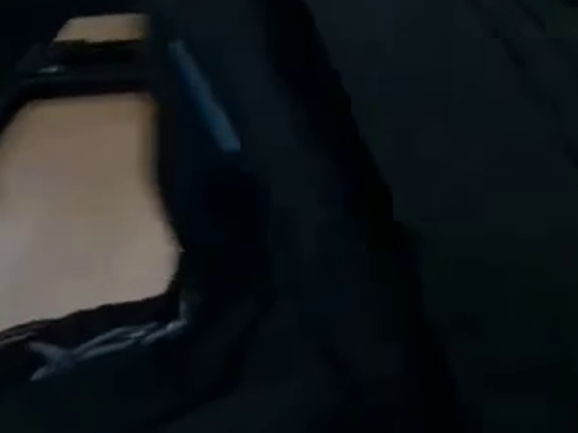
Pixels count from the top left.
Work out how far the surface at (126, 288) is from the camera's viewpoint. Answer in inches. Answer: 17.2 in
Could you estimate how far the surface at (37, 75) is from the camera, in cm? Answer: 66.4 cm
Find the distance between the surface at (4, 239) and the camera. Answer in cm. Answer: 50.2 cm
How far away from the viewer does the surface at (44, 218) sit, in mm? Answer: 511 mm
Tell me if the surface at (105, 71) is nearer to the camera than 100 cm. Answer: yes
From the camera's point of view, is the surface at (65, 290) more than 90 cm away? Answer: no
